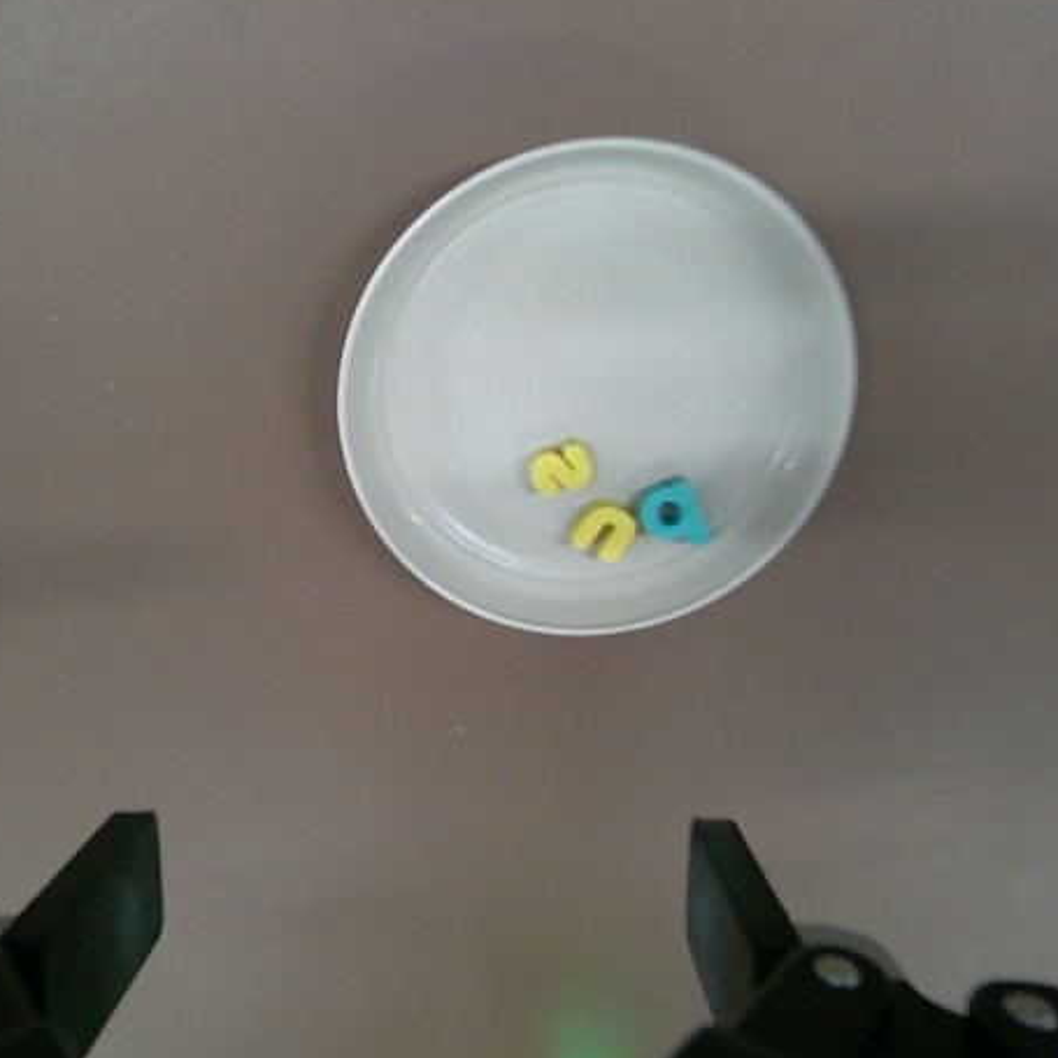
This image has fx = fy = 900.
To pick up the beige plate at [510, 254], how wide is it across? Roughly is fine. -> I'd put it at 198 millimeters.
